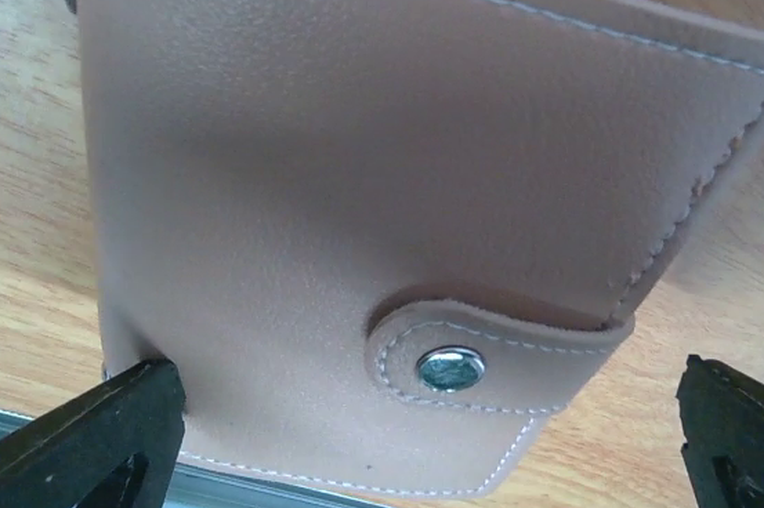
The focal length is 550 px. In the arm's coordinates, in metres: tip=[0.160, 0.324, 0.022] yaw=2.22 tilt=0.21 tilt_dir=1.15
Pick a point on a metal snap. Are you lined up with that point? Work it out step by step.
Metal snap: pixel (451, 369)
Spot straight below the gripper: (429, 388)
Error right in the picture ≈ 0.003 m
Error up in the picture ≈ 0.016 m
Picture right, in the arm's axes = (cos(yaw), sin(yaw)) = (cos(2.22), sin(2.22)) = (-0.605, 0.797)
Picture up, in the arm's axes = (-sin(yaw), cos(yaw)) = (-0.797, -0.605)
Move = error right * picture right + error up * picture up = 0.003 * (-0.605, 0.797) + 0.016 * (-0.797, -0.605) = (-0.015, -0.007) m
New position = tip + move = (0.160, 0.324) + (-0.015, -0.007) = (0.145, 0.317) m
Distance to move = sqrt((-0.015)^2 + (-0.007)^2) = 0.017 m
Lined up (within 0.02 m)? 0.017 < 0.02, so yes
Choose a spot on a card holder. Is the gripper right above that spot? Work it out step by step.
Card holder: pixel (402, 187)
Spot straight below the gripper: (429, 388)
Error right in the picture ≈ -0.004 m
Error up in the picture ≈ 0.047 m
Picture right, in the arm's axes = (cos(yaw), sin(yaw)) = (cos(2.22), sin(2.22)) = (-0.605, 0.797)
Picture up, in the arm's axes = (-sin(yaw), cos(yaw)) = (-0.797, -0.605)
Move = error right * picture right + error up * picture up = -0.004 * (-0.605, 0.797) + 0.047 * (-0.797, -0.605) = (-0.035, -0.032) m
New position = tip + move = (0.160, 0.324) + (-0.035, -0.032) = (0.125, 0.292) m
Distance to move = sqrt((-0.035)^2 + (-0.032)^2) = 0.047 m
Lined up (within 0.02 m)? 0.047 >= 0.02, so no
